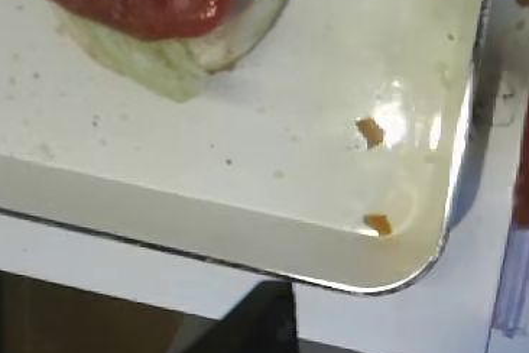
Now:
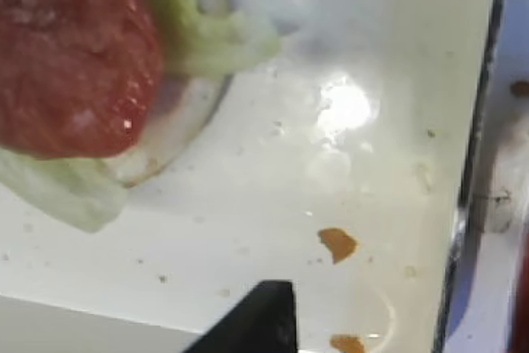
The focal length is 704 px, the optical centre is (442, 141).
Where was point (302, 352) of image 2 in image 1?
[340, 227]
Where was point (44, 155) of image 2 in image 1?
[147, 37]
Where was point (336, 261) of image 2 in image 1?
[369, 147]
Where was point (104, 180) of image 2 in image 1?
[190, 64]
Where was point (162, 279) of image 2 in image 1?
[228, 163]
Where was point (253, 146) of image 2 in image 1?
[307, 47]
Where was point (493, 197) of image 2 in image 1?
[501, 94]
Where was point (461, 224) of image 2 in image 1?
[471, 98]
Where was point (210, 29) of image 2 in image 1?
out of view
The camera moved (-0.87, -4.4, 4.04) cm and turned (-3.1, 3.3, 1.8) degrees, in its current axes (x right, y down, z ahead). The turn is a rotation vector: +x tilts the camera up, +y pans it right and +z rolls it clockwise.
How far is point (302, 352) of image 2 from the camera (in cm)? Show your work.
Match in image 1: (340, 227)
Lens distortion: small
With the camera's turn undone = (340, 227) rotated by (3.1, -3.3, -1.8) degrees = (301, 193)
Shift in y = 193 − 352 = -159 px
Pixels from centre = 193 − 141 = 52 px
Depth = (focal length × move down − pixels from centre × move ahead) / shift = (704 × (-4.4) − 52 × 4.04) / (-159) = (-3097.6 − 210.08) / (-159) = -3307.68 / (-159) = 20.8 cm
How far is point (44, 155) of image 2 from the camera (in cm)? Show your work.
Match in image 1: (147, 37)
Lens distortion: small
With the camera's turn undone = (147, 37) rotated by (3.1, -3.3, -1.8) degrees = (91, 5)
Shift in y = 5 − 155 = -150 px
Pixels from centre = 5 − 141 = -136 px
Depth = (focal length × move down − pixels from centre × move ahead) / shift = (704 × (-4.4) − (-136) × 4.04) / (-150) = (-3097.6 − (-549.44)) / (-150) = -2548.16 / (-150) = 17.0 cm
